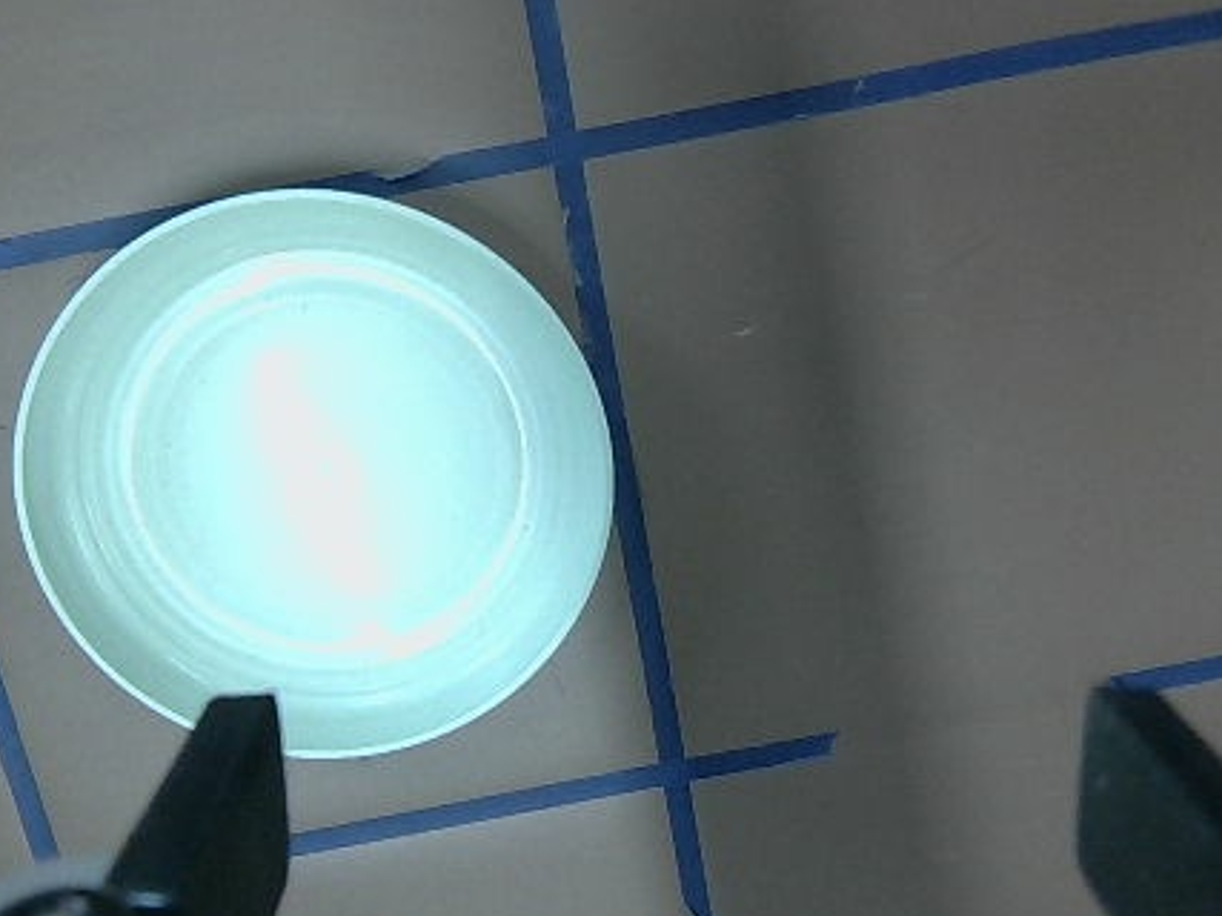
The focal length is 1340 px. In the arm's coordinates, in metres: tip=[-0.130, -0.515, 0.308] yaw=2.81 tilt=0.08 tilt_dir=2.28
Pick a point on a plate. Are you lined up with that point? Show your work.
Plate: pixel (316, 450)
Spot straight below the gripper: (577, 297)
Error right in the picture ≈ -0.092 m
Error up in the picture ≈ -0.051 m
Picture right, in the arm's axes = (cos(yaw), sin(yaw)) = (cos(2.81), sin(2.81)) = (-0.946, 0.326)
Picture up, in the arm's axes = (-sin(yaw), cos(yaw)) = (-0.326, -0.946)
Move = error right * picture right + error up * picture up = -0.092 * (-0.946, 0.326) + (-0.051) * (-0.326, -0.946) = (0.104, 0.018) m
Goal = tip + move = (-0.130, -0.515) + (0.104, 0.018) = (-0.026, -0.497) m
Length of the move = sqrt(0.104^2 + 0.018^2) = 0.106 m
Lined up (within 0.02 m)? 0.106 >= 0.02, so no
